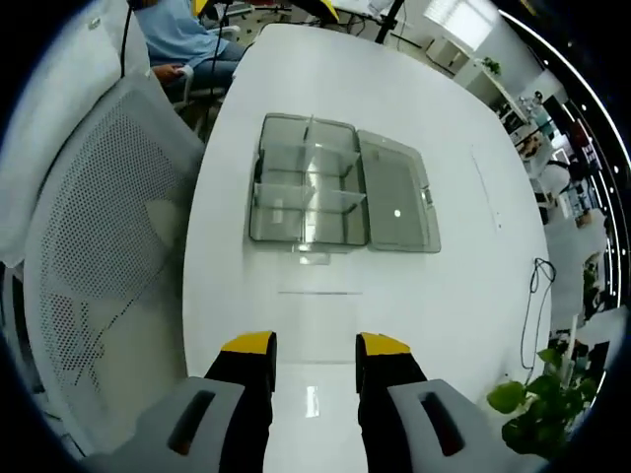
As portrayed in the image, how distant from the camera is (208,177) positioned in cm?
22.8

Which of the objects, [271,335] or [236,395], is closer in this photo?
[236,395]

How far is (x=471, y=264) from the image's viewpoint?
0.292 meters

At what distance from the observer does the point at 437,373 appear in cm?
22.8

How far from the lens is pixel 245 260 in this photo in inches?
8.48

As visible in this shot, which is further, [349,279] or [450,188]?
[450,188]

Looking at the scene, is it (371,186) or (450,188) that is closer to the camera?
(371,186)

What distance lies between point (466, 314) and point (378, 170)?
0.273 metres

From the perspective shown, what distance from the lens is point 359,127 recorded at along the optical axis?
0.999 ft

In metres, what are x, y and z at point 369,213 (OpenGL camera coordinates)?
(0.056, 0.030, -0.213)

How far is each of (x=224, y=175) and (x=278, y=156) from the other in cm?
7.5

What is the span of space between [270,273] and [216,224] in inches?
3.30

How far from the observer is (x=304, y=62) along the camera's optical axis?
0.337m

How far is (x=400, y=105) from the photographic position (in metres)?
0.360

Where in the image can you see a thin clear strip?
(320, 292)

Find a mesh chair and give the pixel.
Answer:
[109,218]

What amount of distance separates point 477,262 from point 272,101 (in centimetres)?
45.6

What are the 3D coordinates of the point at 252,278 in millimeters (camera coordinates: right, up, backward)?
(-67, -39, -212)

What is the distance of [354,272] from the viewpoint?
0.786ft
